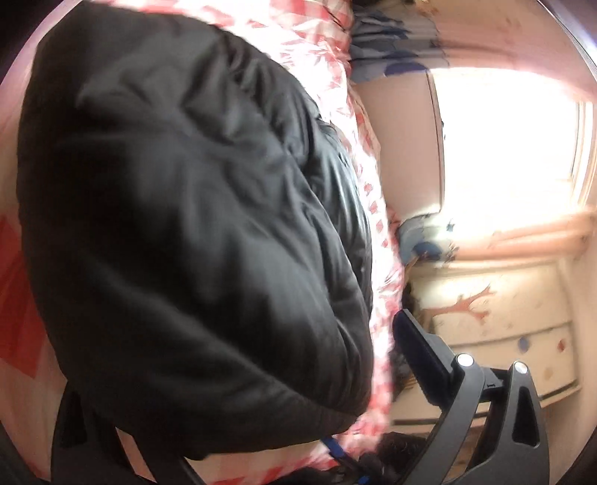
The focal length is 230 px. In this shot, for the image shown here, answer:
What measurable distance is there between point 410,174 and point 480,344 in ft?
4.249

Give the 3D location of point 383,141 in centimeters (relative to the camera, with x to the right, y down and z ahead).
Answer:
(42.0, -54.6, 102.2)

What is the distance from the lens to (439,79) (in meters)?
0.722

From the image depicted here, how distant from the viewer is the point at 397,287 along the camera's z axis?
1.103 meters

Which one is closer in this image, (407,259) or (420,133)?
(420,133)

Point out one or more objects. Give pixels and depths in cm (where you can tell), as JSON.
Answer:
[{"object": "pink curtain", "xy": [541, 239]}, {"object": "red tree", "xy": [466, 306], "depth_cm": 136.9}, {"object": "black padded jacket", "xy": [186, 231]}, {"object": "bright window", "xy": [504, 142]}]

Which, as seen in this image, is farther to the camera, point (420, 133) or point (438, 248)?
point (438, 248)

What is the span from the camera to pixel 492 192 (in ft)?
3.348

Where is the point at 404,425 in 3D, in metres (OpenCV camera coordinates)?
(0.687, 1.170, 1.062)

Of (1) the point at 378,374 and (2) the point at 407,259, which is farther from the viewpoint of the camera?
(2) the point at 407,259

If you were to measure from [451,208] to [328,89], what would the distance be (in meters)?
1.106

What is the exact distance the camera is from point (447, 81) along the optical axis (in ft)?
2.345

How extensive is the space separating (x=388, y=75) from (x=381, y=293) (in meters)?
0.976

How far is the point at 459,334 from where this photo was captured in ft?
4.202

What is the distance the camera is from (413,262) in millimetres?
1368

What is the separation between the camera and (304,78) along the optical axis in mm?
436

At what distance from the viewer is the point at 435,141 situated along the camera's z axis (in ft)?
3.076

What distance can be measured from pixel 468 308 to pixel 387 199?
1.072m
